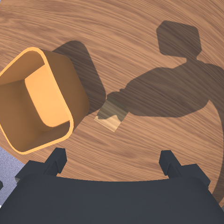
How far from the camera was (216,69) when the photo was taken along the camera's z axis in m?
0.161

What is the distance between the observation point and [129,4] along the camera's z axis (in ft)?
0.478

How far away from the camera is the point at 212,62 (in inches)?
6.25

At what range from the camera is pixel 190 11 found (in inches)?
5.46

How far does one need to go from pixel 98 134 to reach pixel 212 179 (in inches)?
11.73

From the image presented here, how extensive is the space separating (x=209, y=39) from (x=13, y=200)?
0.888 feet

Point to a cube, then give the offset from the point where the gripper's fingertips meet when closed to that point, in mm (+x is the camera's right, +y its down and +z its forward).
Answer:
(111,114), offset (-2, -33, 63)

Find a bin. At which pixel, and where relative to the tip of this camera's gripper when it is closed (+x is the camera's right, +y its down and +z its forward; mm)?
[37,100], offset (-122, -55, 93)

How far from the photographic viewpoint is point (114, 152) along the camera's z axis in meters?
0.213

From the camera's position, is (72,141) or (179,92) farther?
(72,141)

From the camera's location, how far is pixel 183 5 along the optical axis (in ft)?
0.447

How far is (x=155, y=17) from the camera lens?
5.86 inches

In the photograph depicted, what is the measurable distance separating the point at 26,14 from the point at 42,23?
4.8cm

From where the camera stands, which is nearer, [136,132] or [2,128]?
[2,128]

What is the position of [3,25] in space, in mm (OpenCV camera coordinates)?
(-219, -173, 157)

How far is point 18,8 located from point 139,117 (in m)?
0.304

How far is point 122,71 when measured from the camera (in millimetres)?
176

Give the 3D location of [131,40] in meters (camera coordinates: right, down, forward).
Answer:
(0.026, -0.099, 0.163)
